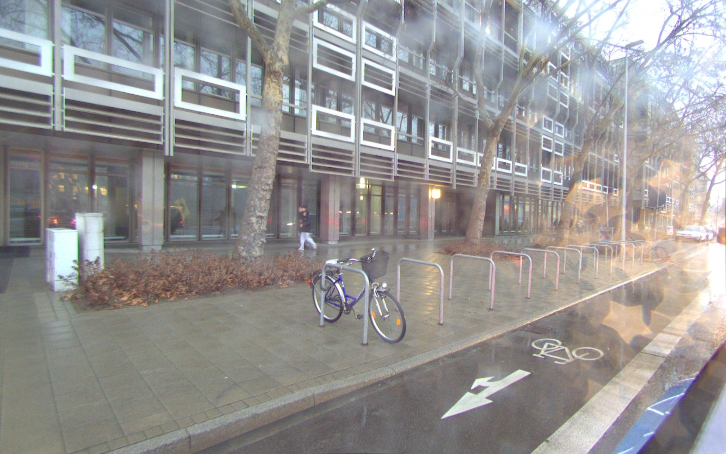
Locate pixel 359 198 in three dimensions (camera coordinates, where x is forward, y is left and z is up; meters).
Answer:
(24.95, -0.07, 1.56)

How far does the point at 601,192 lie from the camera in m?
40.8

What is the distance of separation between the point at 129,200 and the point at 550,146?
29578mm

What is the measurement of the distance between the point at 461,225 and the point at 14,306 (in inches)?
1059

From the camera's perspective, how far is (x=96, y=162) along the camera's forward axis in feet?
43.8

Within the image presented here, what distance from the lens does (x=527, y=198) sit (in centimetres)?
3319

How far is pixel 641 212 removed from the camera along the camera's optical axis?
159 ft

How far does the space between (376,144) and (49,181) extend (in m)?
12.0

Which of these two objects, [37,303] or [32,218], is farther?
[32,218]

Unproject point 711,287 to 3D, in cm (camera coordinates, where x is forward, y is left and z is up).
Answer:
(922, -867, -154)

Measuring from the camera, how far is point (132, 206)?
13920 mm

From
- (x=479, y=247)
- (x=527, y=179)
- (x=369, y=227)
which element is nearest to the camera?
(x=479, y=247)

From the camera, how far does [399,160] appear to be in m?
19.3

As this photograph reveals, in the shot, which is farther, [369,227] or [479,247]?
[369,227]

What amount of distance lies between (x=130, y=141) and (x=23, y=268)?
4.46 metres

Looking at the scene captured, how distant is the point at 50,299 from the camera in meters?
5.75

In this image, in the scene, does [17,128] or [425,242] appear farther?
[425,242]

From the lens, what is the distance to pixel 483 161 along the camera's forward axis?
609 inches

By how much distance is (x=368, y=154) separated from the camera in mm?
17812

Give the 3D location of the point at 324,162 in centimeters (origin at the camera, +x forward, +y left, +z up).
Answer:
(1488, 134, 230)

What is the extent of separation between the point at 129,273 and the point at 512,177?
24.7m

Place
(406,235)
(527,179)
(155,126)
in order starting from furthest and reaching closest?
(527,179), (406,235), (155,126)

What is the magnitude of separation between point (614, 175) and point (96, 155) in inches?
2107
